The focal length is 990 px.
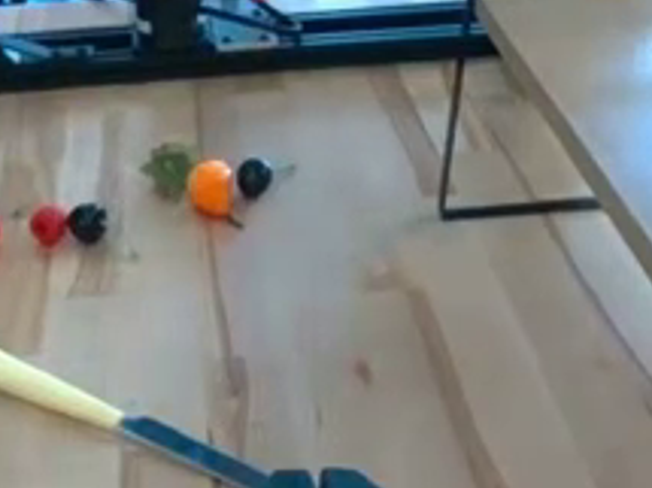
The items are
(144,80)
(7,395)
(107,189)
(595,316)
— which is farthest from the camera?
(144,80)

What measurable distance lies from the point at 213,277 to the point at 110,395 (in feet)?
0.367

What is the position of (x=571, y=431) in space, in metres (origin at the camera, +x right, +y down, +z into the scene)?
(0.118, 0.092, 0.482)

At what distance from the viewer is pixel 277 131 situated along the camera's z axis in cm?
73.2

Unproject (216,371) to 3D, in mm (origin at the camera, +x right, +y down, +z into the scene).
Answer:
(-58, 68, 514)

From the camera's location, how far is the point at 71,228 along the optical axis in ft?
1.988

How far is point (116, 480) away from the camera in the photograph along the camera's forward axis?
0.447m

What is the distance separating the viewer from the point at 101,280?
0.577 m

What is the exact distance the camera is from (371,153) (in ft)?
2.320

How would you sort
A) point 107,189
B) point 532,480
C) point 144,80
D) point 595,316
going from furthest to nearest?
point 144,80, point 107,189, point 595,316, point 532,480

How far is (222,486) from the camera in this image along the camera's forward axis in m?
0.447

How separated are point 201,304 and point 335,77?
306 mm

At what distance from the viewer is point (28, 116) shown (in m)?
0.748

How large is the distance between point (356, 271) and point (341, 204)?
7.4 centimetres

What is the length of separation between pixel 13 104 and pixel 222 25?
0.183m

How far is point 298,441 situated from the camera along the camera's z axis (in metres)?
0.473

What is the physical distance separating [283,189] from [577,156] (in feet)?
0.903

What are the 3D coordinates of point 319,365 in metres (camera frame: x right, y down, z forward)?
(-0.004, 0.065, 0.519)

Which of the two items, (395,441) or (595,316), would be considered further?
(595,316)

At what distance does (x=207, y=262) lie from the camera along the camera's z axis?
1.955ft

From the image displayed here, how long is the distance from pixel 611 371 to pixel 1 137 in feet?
1.504

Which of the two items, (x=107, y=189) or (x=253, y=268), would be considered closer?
(x=253, y=268)

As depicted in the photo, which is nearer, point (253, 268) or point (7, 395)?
point (7, 395)
